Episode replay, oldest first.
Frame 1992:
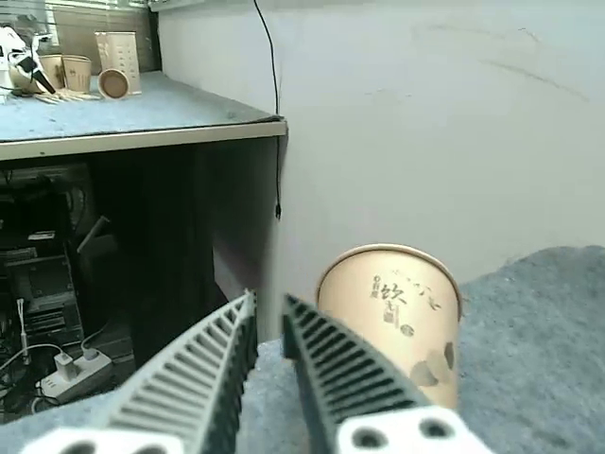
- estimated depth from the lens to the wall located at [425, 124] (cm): 46
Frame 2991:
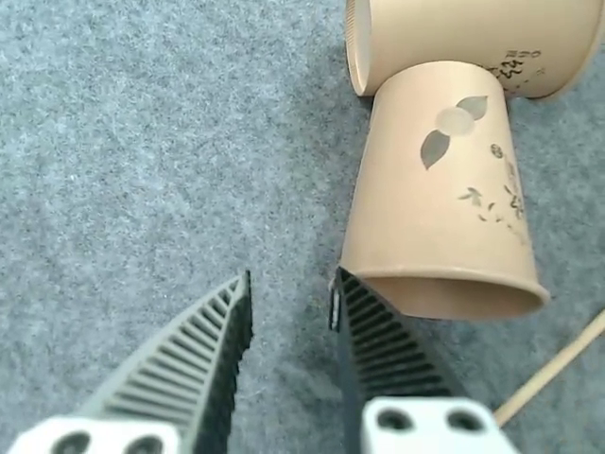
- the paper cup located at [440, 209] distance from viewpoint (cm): 13
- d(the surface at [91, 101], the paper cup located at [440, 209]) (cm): 14
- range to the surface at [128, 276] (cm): 16
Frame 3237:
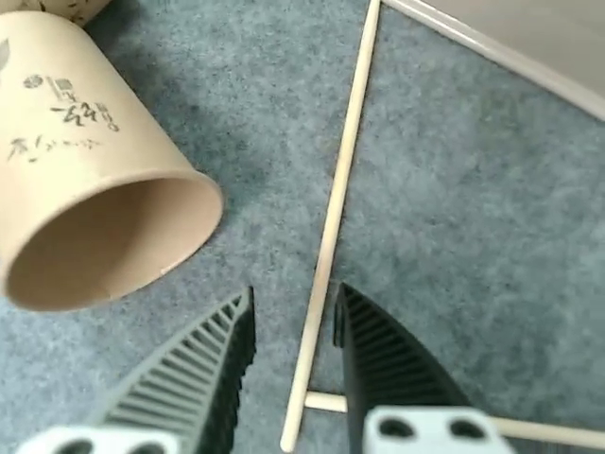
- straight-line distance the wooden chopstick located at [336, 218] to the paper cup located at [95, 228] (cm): 8
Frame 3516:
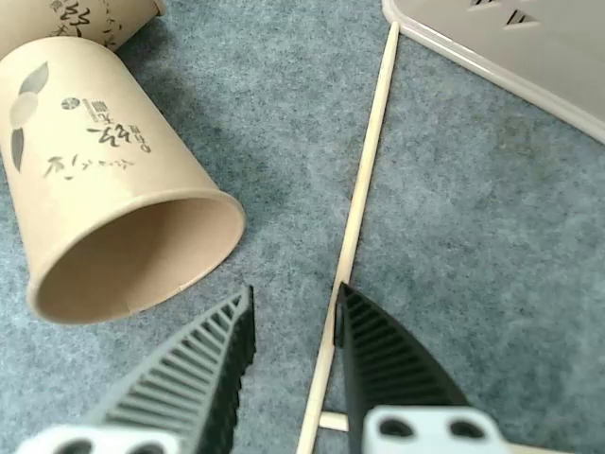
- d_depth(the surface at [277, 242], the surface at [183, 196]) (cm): 5
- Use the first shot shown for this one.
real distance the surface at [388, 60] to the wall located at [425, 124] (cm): 9
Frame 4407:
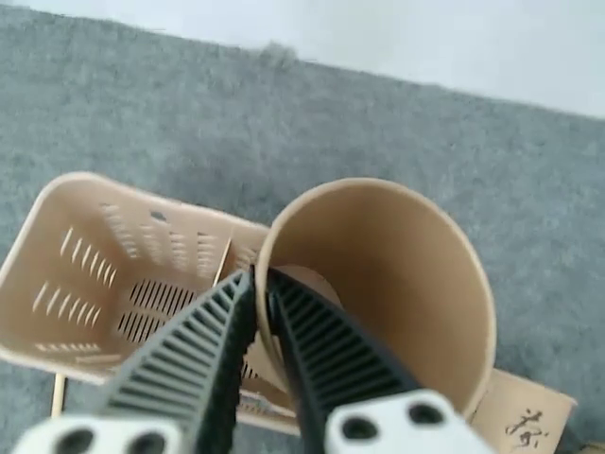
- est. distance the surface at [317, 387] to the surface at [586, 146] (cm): 49
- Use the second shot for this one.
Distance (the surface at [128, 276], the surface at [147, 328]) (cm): 2
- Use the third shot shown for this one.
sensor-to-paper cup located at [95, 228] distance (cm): 15
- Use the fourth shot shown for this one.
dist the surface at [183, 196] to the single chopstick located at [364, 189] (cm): 7
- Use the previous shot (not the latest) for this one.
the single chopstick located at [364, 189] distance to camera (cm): 16
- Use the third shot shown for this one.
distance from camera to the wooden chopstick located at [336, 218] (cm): 15
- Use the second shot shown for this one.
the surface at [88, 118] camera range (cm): 17
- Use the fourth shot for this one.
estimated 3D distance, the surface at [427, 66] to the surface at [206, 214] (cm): 10
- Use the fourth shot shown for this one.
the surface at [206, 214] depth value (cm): 15
